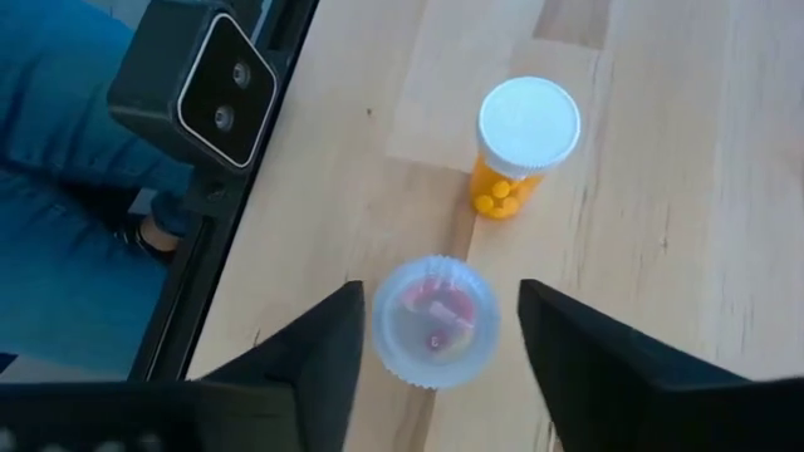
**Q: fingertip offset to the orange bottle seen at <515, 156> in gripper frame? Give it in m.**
Head 0.017 metres to the right, 0.036 metres up and 0.008 metres forward.

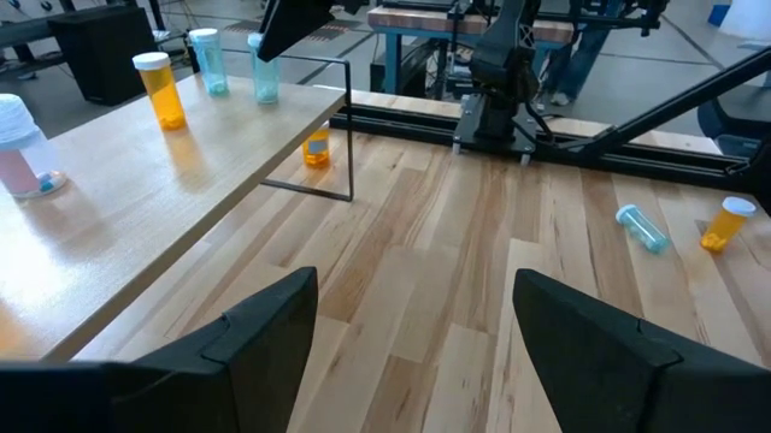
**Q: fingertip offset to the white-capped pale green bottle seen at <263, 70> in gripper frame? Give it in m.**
Head 0.136 metres to the left, 0.063 metres up and 0.316 metres forward.

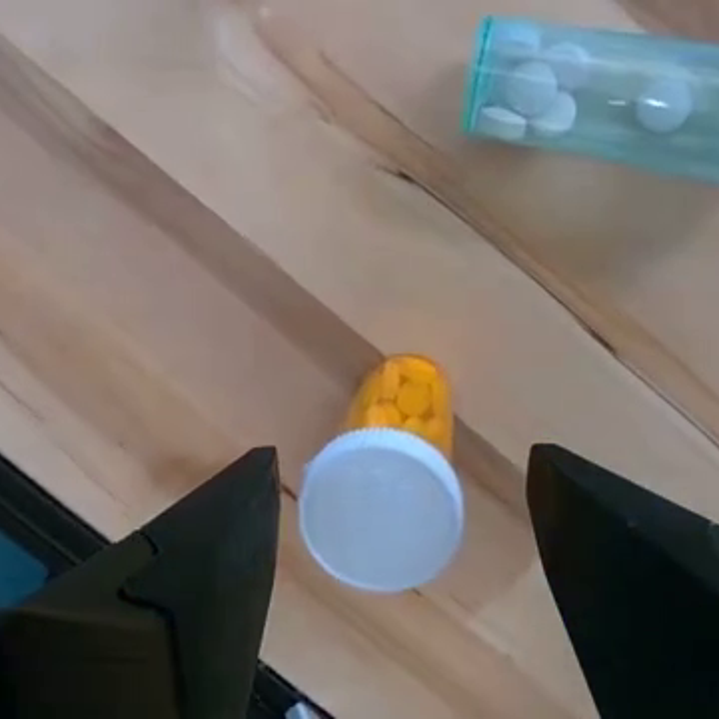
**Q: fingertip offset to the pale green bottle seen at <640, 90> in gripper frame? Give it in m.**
Head 0.047 metres to the right, 0.061 metres up and 0.041 metres forward.

